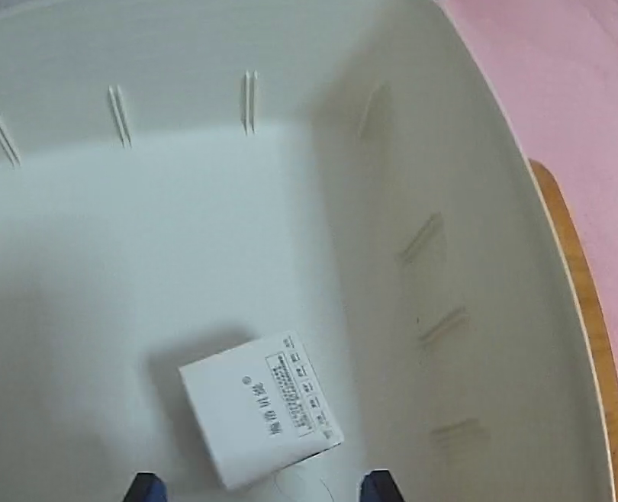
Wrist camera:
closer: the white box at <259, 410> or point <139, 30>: white box at <259, 410>
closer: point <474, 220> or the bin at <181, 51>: point <474, 220>
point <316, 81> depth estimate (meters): 0.203
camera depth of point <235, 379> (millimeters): 138
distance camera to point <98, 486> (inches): 5.6
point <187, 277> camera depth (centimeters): 18.2
